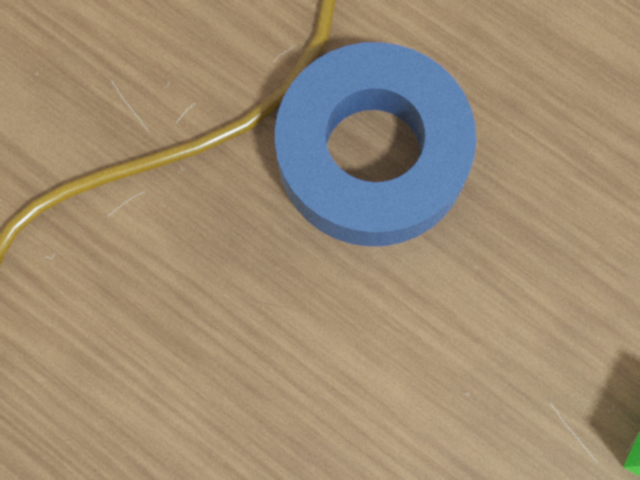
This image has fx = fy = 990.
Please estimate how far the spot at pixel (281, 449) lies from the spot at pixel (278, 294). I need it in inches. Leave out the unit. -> 2.0
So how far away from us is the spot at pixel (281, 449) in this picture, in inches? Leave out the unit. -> 12.3
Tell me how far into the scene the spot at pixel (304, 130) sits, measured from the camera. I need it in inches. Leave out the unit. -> 12.6
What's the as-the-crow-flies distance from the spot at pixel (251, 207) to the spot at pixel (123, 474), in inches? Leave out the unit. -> 3.7
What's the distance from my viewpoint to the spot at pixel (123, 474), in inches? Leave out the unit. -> 12.3
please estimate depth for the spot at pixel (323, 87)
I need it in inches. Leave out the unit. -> 12.7
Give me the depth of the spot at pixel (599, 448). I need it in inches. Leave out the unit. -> 12.3
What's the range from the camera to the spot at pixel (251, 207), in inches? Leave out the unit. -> 13.1
